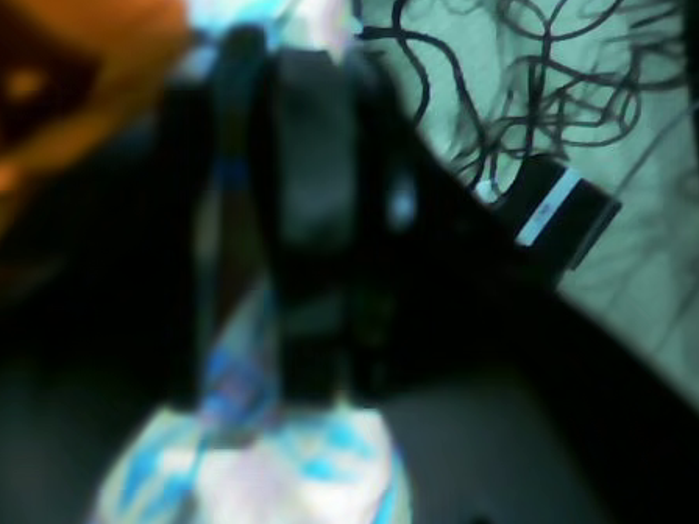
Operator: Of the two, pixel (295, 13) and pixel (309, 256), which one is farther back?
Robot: Pixel (295, 13)
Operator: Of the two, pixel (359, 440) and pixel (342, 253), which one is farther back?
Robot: Pixel (359, 440)
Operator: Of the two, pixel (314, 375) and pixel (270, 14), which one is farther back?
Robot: Pixel (270, 14)
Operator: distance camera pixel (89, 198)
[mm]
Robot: 88mm
